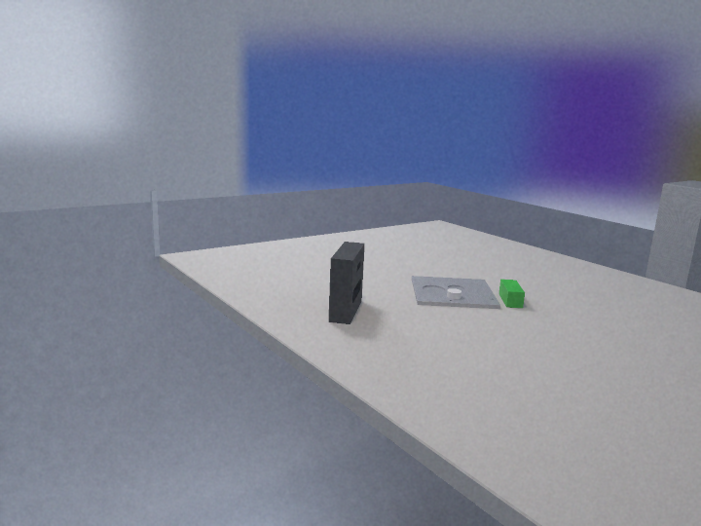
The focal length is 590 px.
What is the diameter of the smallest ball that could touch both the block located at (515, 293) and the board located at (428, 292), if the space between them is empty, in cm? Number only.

1.4

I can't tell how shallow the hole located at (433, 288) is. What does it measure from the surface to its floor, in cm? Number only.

0.4

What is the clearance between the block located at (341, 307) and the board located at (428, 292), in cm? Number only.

10.8

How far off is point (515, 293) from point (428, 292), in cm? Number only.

16.8

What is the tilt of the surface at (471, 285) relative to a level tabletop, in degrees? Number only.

0

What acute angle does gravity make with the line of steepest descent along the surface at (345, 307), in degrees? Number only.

0

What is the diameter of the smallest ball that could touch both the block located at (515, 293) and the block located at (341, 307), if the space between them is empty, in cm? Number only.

28.2

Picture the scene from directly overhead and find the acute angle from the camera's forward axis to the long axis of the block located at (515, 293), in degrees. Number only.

2

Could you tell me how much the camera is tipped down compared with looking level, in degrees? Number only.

16

